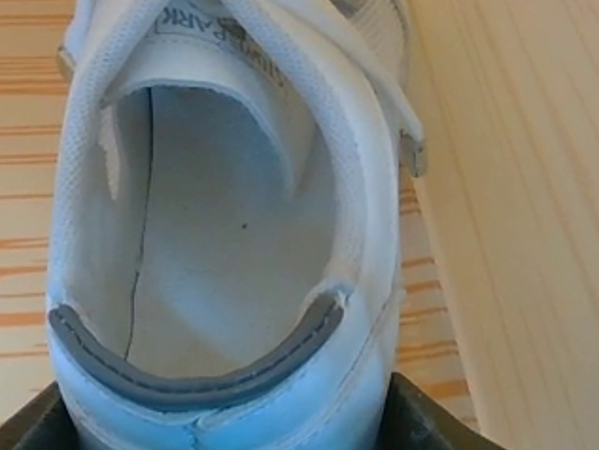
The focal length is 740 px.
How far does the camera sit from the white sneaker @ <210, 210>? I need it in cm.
about 16.3 centimetres
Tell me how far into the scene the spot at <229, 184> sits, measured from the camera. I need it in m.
about 0.164 metres
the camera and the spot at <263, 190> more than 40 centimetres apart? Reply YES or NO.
NO
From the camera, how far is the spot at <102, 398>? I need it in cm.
about 10.5 centimetres
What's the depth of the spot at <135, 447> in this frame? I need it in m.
about 0.106 metres
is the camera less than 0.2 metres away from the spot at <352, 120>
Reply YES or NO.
YES
